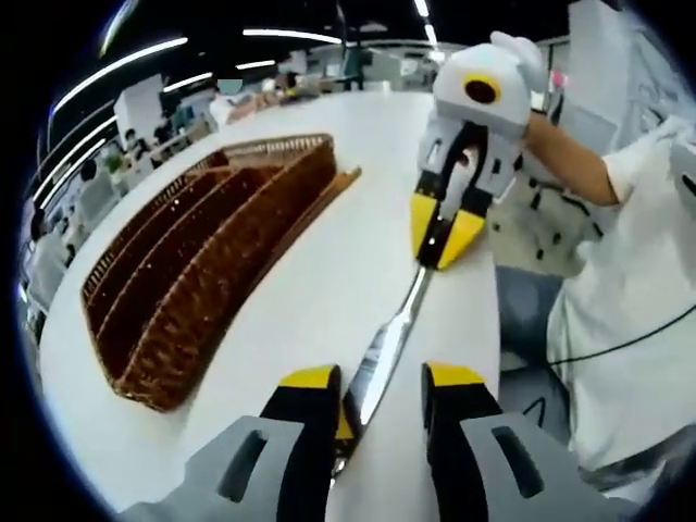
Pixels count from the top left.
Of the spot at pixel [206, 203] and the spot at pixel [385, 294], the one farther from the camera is the spot at pixel [206, 203].
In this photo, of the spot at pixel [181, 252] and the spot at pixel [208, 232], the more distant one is the spot at pixel [208, 232].
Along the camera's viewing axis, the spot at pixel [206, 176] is 0.25m out.
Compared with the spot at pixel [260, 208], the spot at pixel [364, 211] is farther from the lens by 0.06m.
